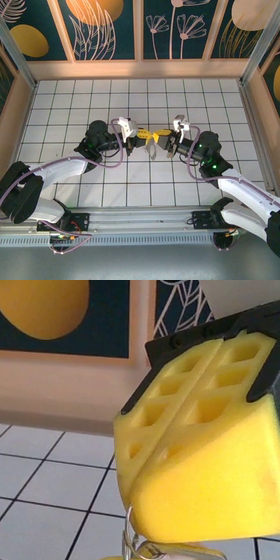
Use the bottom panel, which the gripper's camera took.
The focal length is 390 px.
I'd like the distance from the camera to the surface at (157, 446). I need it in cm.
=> Depth: 9.7cm.
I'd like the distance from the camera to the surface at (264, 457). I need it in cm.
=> Depth: 8.8cm.
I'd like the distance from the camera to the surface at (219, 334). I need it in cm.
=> Depth: 14.4cm.
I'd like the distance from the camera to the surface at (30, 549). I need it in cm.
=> Depth: 41.6cm.
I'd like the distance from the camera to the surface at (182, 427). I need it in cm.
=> Depth: 9.7cm.
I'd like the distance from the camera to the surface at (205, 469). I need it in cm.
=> Depth: 8.8cm.
